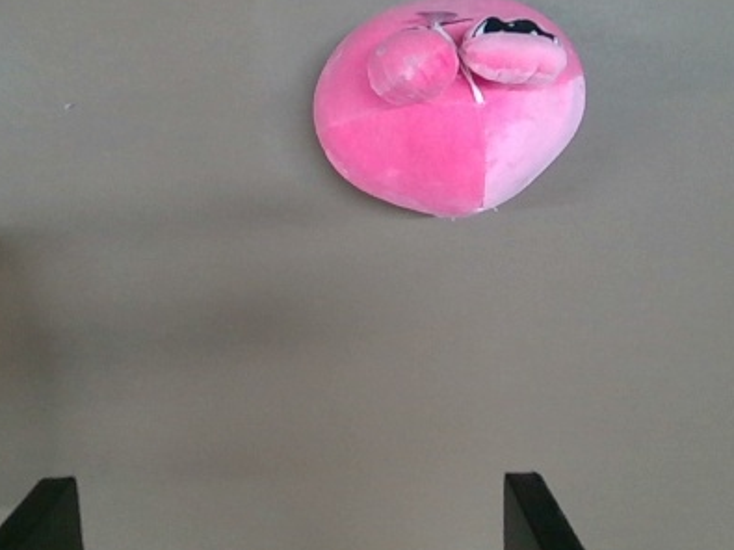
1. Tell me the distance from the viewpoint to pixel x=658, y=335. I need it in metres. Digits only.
0.613
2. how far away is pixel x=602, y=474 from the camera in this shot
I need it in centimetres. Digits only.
64.4
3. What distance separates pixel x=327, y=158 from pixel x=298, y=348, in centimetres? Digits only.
17.7
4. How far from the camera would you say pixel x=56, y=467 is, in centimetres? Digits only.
64.7
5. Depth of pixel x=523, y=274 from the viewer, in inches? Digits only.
23.7
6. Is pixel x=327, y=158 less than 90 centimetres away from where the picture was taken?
yep
